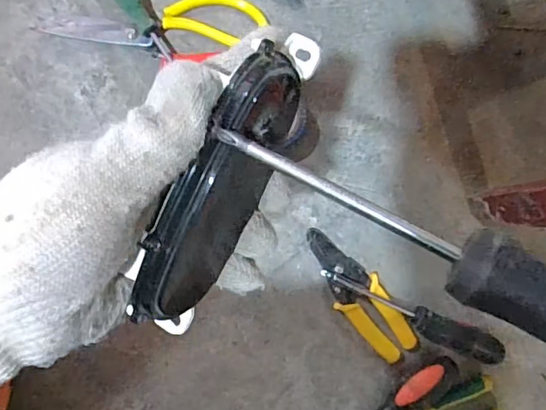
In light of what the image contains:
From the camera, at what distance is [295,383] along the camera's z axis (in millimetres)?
537

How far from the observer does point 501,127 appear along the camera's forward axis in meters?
0.569

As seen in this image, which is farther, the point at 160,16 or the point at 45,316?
the point at 160,16

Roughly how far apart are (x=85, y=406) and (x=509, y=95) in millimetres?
540

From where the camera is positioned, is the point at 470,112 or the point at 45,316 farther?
the point at 470,112

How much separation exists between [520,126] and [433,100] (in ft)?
0.353

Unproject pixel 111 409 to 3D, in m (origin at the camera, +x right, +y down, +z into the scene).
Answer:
(-0.156, 0.198, 0.500)

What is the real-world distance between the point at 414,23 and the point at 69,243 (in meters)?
0.478

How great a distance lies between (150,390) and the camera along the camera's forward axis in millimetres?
509

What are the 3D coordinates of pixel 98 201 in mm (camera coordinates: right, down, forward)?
(-60, -1, 178)

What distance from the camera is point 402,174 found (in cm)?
55.5

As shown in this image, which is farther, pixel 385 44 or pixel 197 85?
pixel 385 44

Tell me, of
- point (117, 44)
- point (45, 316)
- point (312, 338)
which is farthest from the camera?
point (312, 338)

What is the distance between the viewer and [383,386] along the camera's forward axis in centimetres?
55.4

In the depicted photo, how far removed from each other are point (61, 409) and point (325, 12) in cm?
46.8

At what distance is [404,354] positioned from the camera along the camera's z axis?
0.553 m

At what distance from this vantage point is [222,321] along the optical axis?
52.0cm

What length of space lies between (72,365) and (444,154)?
17.13 inches

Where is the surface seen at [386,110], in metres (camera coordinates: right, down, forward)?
(0.120, -0.100, 0.546)

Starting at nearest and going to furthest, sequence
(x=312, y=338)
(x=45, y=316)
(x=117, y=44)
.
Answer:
(x=45, y=316)
(x=117, y=44)
(x=312, y=338)

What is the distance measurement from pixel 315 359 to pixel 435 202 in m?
0.213

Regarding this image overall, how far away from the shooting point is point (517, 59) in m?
0.554

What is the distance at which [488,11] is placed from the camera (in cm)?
55.6
